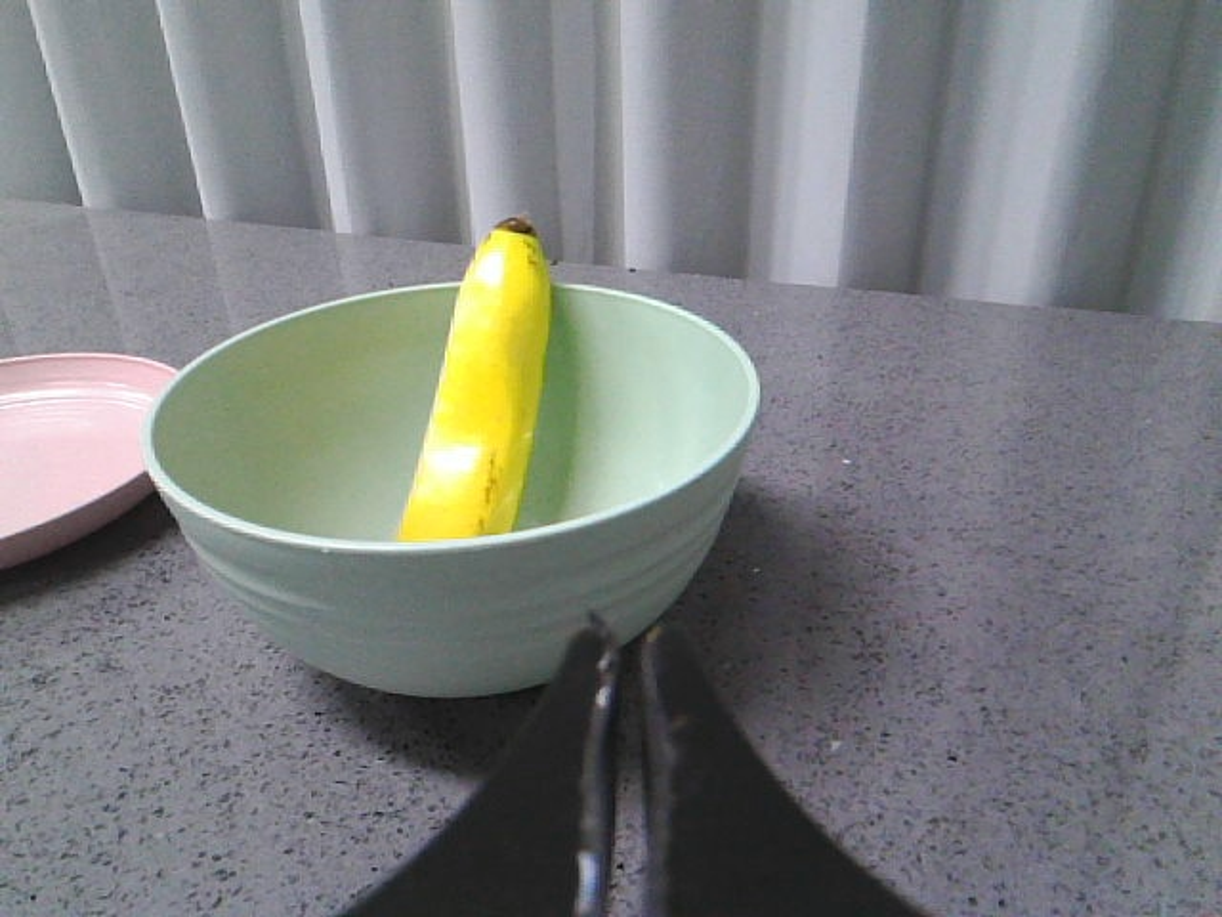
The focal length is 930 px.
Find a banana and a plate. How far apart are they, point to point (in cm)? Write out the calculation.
Banana: pixel (468, 482), depth ≈ 33.5 cm
Plate: pixel (73, 409), depth ≈ 49.6 cm
Gap across the image ≈ 23.5 cm
Depth gap = 49.6 - 33.5 = 16.1 cm
Distance = √(gap across the image² + depth gap²) = √(23.5² + 16.1²) = 28.5 cm
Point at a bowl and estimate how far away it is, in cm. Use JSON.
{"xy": [281, 444], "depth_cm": 35.7}
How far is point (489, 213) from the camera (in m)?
0.77
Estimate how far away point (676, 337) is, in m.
0.36
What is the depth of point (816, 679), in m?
0.32
